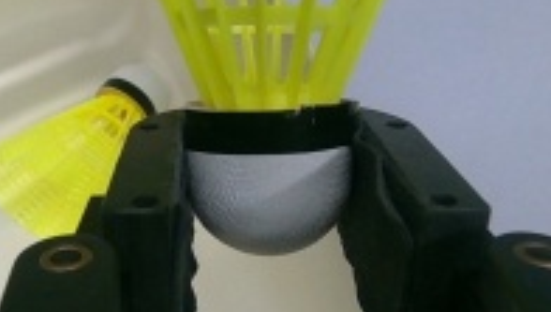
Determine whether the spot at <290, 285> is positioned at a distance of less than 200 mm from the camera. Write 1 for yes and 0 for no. 0
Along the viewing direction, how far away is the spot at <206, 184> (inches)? 4.0 in
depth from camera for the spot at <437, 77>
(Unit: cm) 30.3 cm
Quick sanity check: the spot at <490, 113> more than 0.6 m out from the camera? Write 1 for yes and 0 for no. 0
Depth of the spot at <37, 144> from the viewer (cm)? 21.9 cm
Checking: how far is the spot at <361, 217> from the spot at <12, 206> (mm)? 177 mm
